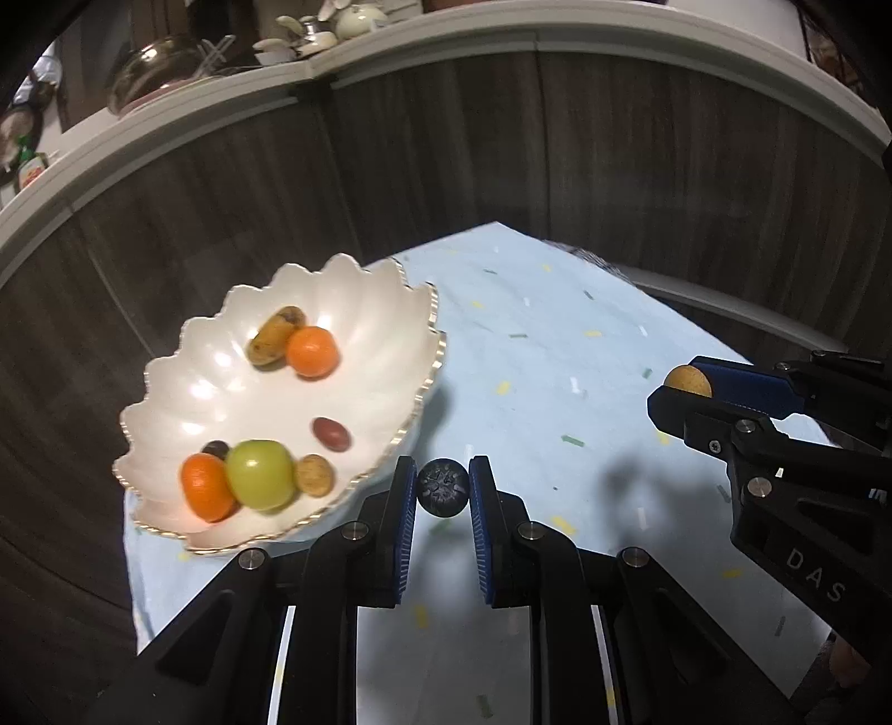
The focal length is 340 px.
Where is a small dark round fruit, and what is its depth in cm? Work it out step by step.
Location: (444, 489)
Opposite edges: (443, 458), (443, 518)
Size in pixels = 518 - 458 = 60 px
Actual size: about 2.2 cm
Depth = focal length * actual size / size in pixels = 340 * 2.2 / 60 = 12.5 cm
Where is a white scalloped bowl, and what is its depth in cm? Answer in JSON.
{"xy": [385, 313], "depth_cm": 28.8}
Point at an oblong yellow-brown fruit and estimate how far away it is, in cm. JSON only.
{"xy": [274, 338], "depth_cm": 27.2}
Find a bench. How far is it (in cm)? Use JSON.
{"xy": [558, 357], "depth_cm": 26.7}
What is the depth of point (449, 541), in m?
0.184
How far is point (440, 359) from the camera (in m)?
0.193
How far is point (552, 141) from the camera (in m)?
0.350
